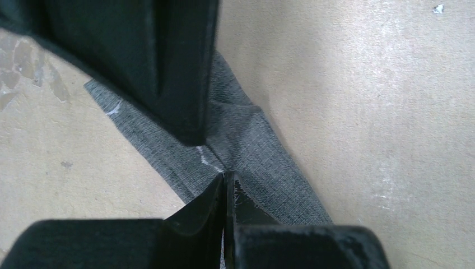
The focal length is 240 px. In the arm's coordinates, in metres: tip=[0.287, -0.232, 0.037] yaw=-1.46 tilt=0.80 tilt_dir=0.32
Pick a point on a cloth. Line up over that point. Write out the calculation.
Cloth: pixel (243, 149)
Where the gripper would land: (237, 169)
Gap right in the picture ≈ 0.010 m
Gap up in the picture ≈ 0.017 m
Picture right, in the arm's axes = (cos(yaw), sin(yaw)) = (cos(-1.46), sin(-1.46)) = (0.111, -0.994)
Picture up, in the arm's axes = (-sin(yaw), cos(yaw)) = (0.994, 0.111)
Move = gap right × picture right + gap up × picture up = 0.010 × (0.111, -0.994) + 0.017 × (0.994, 0.111) = (0.018, -0.008) m
Goal = tip + move = (0.287, -0.232) + (0.018, -0.008) = (0.305, -0.240) m
Distance to move = √(0.018² + (-0.008)²) = 0.01970 m
Lined up before moving (within 0.02 m)? 0.01970 < 0.02, so yes
